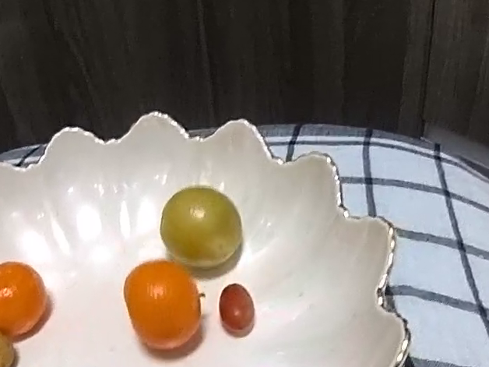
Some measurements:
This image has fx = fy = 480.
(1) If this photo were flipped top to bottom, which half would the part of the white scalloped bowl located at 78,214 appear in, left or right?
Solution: left
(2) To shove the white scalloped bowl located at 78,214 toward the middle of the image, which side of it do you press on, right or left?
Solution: left
